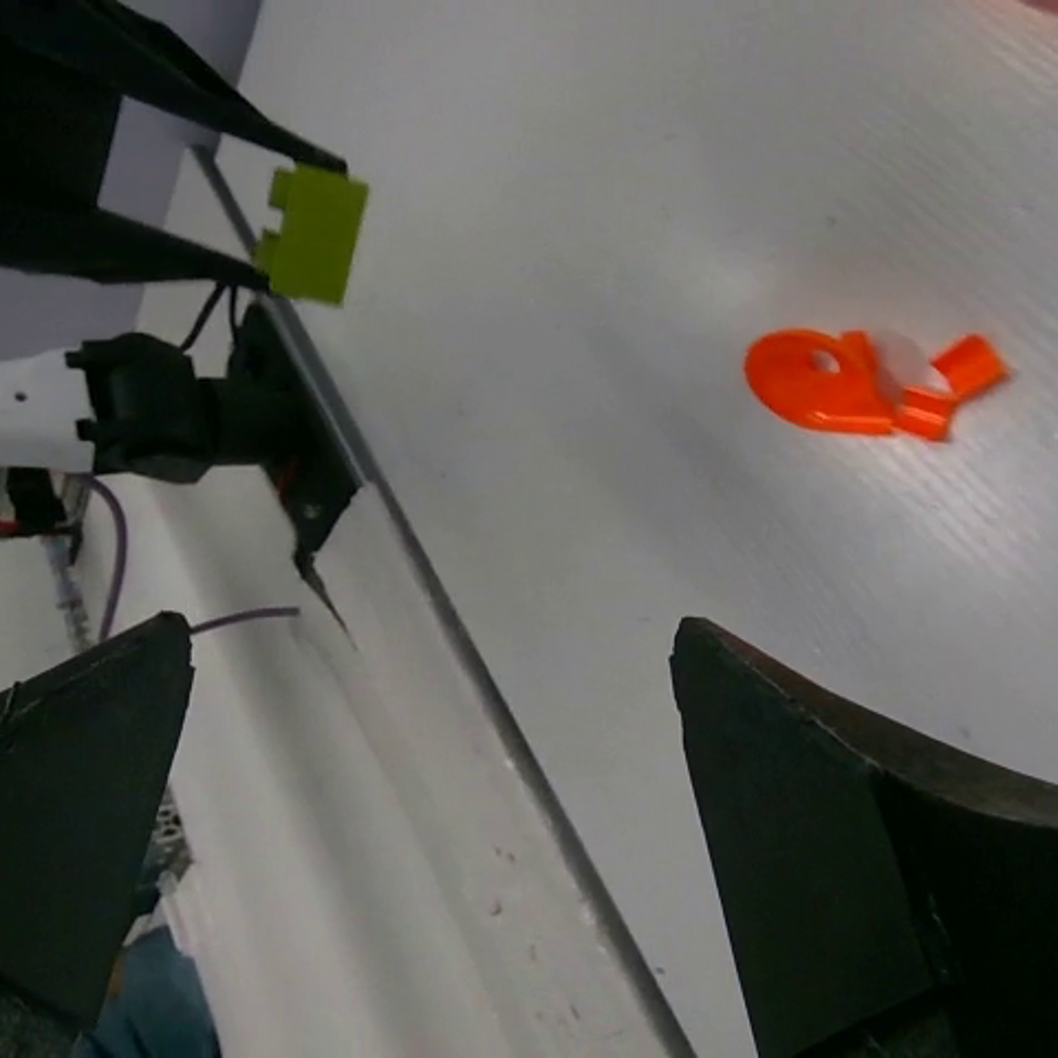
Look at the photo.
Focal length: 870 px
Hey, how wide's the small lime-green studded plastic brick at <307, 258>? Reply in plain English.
Probably around 19 mm.

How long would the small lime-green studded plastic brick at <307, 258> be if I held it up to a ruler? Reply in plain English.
It's 31 mm long.

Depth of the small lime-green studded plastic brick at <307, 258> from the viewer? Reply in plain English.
It's roughly 220 mm from the lens.

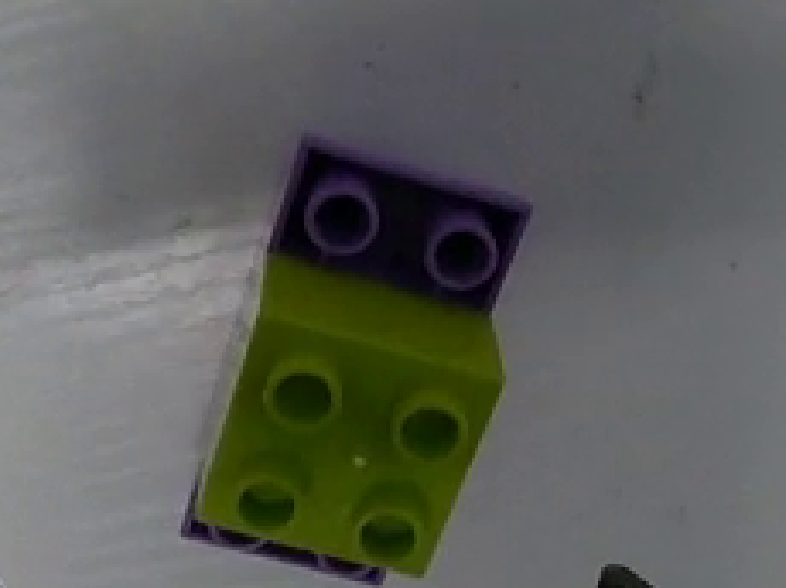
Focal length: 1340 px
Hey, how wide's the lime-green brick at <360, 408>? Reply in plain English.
Probably around 30 mm.

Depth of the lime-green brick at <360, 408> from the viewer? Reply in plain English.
It's roughly 164 mm from the lens.

